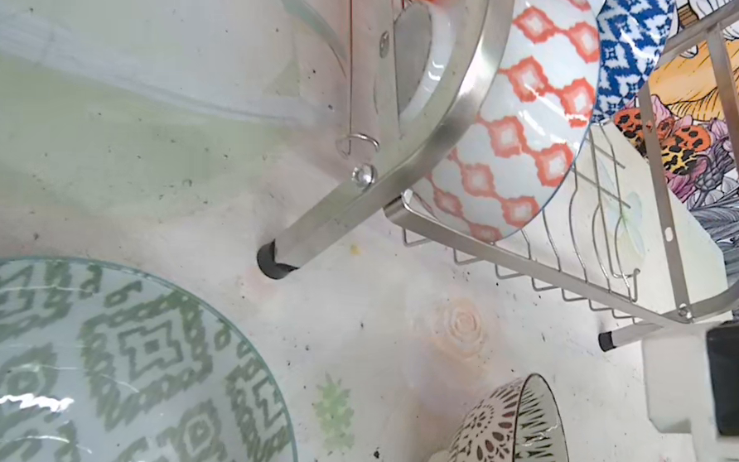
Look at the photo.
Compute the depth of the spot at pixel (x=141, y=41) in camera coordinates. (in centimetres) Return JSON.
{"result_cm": 28.1}
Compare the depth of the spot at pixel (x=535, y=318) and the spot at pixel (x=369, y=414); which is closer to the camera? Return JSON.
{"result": "spot at pixel (x=369, y=414)"}
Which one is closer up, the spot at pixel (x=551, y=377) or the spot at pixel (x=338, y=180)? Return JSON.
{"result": "spot at pixel (x=338, y=180)"}
